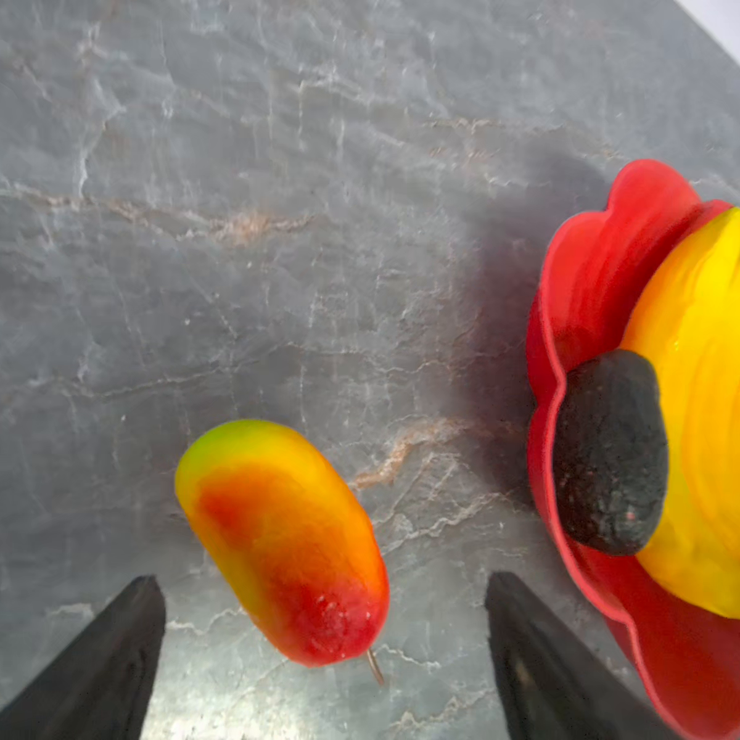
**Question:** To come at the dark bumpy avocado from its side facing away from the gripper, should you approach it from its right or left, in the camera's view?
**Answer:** right

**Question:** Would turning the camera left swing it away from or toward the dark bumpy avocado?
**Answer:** away from

